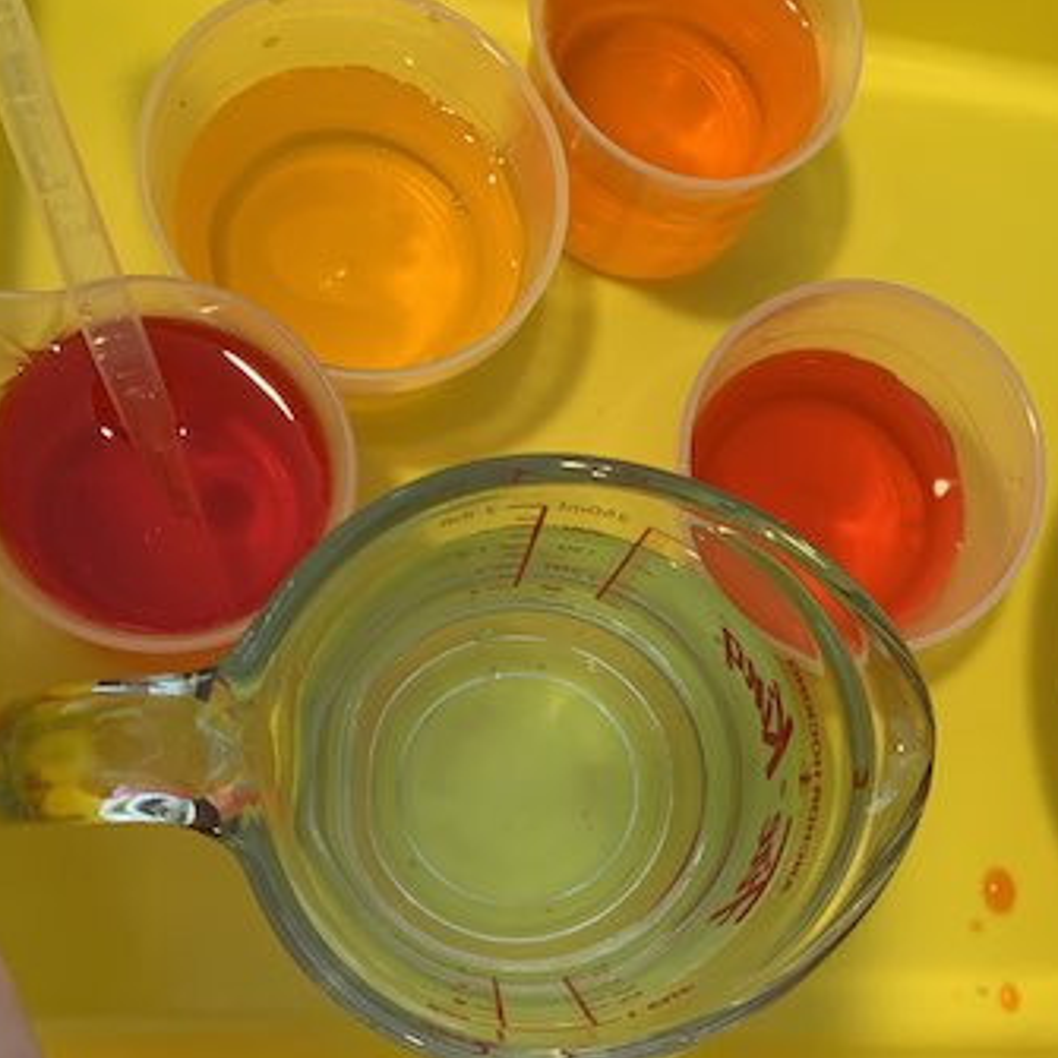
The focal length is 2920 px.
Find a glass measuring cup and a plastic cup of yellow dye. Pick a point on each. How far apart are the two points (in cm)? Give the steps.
Glass measuring cup: at (529, 759), depth: about 53.6 cm
Plastic cup of yellow dye: at (358, 175), depth: about 54.8 cm
Gap in the image plane: about 11.5 cm
Depth gap = 54.8 - 53.6 = 1.2 cm
Distance = sqrt(gap in the image plane^2 + depth gap^2) = sqrt(11.5^2 + 1.2^2) = 11.6 cm
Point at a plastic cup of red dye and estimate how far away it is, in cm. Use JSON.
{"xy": [115, 497], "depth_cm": 51.9}
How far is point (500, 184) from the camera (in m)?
0.550
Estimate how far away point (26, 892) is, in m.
0.523
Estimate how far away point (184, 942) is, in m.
0.530
